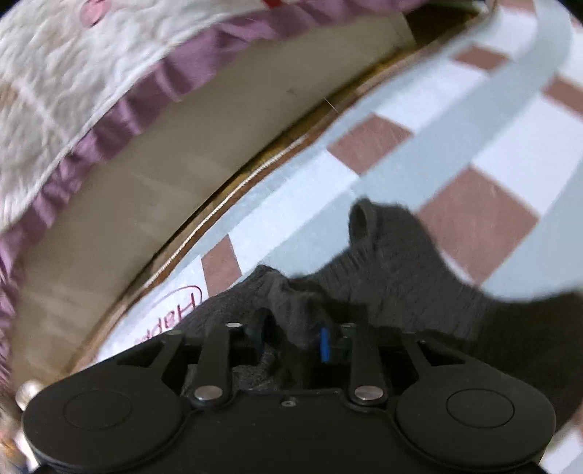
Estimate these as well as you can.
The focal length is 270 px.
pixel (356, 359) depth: 7.3 cm
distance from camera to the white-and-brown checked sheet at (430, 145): 19.2 cm
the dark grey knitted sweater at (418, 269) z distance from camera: 13.8 cm
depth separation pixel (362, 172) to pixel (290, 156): 7.0 cm
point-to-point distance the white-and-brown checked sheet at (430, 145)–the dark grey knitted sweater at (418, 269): 12.5 cm
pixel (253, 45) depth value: 22.8 cm
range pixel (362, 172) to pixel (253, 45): 18.7 cm
